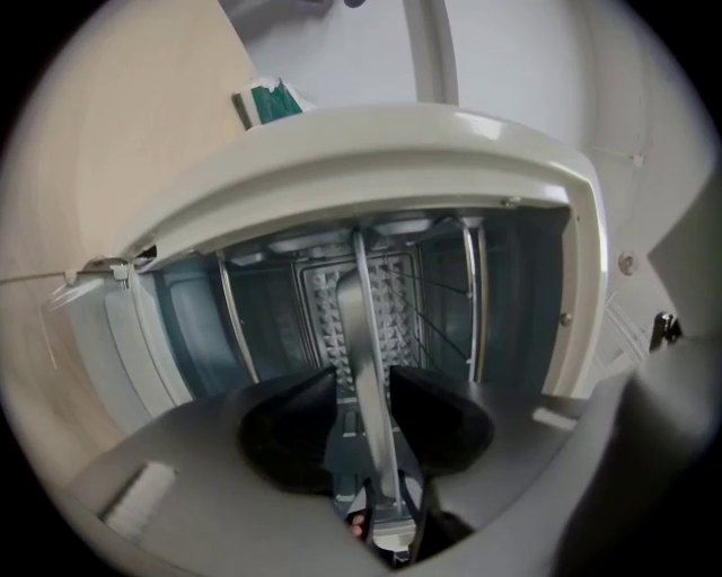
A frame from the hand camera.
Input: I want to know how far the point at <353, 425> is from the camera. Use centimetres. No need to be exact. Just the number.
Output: 27
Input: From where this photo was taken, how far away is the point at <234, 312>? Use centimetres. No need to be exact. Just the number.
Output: 10
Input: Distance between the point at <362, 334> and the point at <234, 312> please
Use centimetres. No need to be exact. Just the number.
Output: 9
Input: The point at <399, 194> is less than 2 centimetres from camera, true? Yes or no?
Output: No.
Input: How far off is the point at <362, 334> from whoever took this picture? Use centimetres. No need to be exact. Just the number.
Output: 10
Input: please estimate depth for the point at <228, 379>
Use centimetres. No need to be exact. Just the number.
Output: 9
